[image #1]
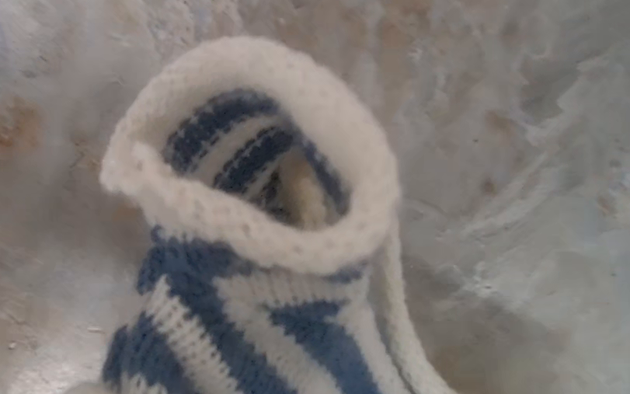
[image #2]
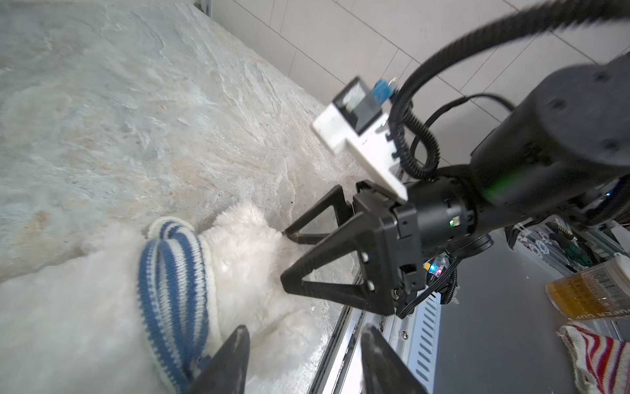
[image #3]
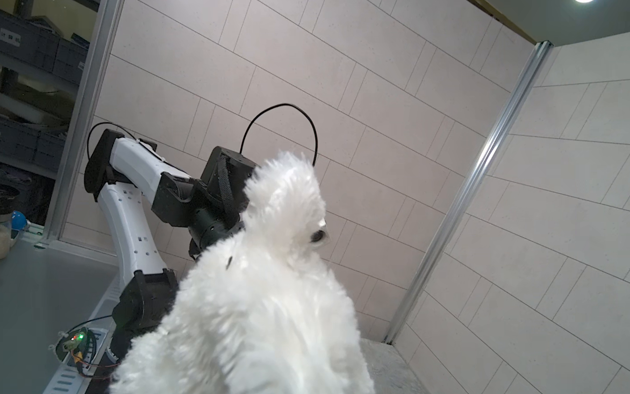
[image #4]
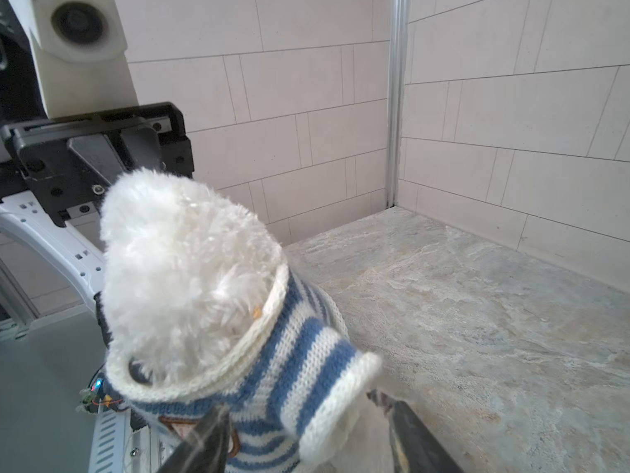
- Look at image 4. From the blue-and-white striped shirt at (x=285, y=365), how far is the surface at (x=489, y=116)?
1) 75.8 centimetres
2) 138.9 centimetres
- 1
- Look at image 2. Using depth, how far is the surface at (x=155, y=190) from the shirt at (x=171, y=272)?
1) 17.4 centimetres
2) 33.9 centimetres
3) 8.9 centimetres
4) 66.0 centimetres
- 1
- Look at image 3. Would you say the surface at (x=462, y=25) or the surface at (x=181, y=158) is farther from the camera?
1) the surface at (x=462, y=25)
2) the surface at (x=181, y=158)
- 1
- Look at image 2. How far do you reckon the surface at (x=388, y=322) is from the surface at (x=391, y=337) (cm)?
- 1.8 centimetres.
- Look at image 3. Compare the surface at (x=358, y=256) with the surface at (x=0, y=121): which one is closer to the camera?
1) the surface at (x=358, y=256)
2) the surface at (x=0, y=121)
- 1
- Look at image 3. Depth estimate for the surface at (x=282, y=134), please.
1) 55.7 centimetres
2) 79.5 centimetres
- 2
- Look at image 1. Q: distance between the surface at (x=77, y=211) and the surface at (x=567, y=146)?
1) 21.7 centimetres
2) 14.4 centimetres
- 2
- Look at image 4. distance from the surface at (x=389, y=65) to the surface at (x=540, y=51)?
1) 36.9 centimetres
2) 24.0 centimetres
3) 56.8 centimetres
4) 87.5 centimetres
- 1
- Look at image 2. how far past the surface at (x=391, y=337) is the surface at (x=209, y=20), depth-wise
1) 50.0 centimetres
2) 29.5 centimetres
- 2
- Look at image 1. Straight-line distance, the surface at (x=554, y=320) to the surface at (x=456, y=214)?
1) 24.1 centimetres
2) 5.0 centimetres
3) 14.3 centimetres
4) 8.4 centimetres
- 2
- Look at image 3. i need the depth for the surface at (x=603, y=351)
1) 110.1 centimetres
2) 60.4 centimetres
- 2
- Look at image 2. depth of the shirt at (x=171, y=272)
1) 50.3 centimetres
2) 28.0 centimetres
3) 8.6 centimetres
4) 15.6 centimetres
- 4
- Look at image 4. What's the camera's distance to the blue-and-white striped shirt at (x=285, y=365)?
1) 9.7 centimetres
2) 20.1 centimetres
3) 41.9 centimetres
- 1
